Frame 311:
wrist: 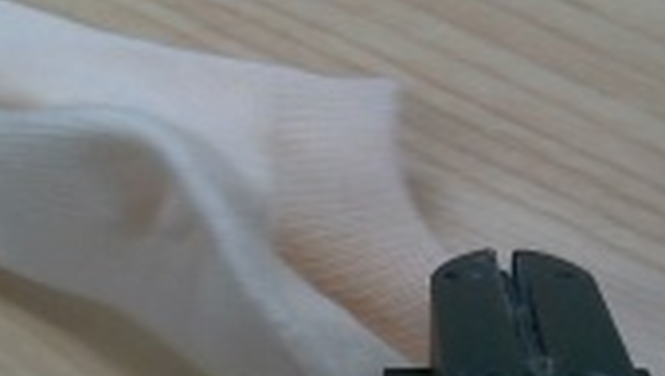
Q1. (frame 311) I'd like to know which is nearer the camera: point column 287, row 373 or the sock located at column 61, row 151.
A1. point column 287, row 373

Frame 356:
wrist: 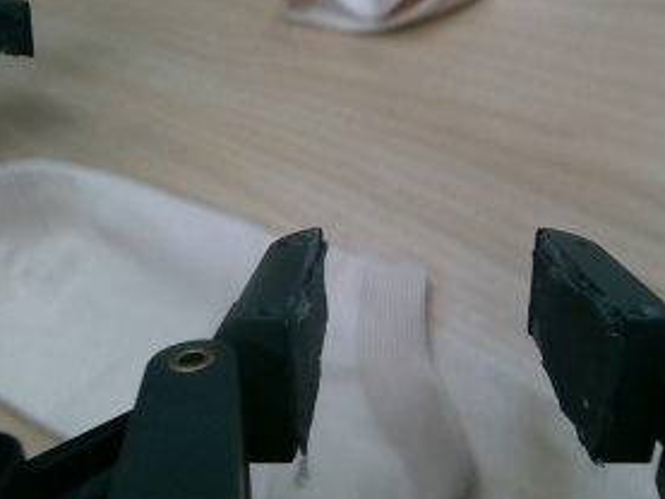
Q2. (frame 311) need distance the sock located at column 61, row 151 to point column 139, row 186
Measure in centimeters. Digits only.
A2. 1.5

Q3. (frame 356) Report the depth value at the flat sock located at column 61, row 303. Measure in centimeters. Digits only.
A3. 18.6

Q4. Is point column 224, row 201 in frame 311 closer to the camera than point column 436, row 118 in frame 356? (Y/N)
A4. Y

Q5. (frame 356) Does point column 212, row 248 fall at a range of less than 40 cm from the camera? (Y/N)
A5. Y

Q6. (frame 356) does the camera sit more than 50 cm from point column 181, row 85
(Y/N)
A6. N

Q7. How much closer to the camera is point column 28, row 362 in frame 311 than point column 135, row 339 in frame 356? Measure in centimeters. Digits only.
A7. 3.1

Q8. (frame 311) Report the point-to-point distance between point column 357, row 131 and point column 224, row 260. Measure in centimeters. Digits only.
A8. 3.1

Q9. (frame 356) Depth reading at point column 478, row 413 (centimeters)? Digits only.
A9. 12.7

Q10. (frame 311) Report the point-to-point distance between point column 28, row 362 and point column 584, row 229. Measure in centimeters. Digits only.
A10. 8.9

